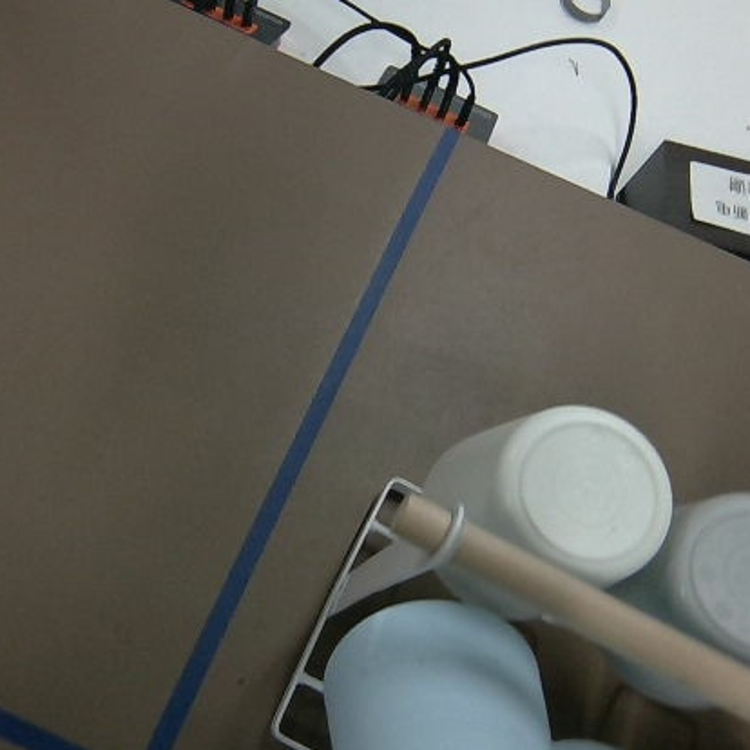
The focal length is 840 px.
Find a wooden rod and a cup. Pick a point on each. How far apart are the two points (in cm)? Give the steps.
Wooden rod: at (582, 607), depth ≈ 23.2 cm
Cup: at (567, 480), depth ≈ 26.3 cm
Difference across the image ≈ 3.2 cm
Depth difference = 26.3 - 23.2 = 3.1 cm
Distance = √(difference across the image² + depth difference²) = √(3.2² + 3.1²) = 4.5 cm
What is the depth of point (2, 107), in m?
0.469
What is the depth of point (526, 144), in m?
0.648
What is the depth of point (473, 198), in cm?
49.5
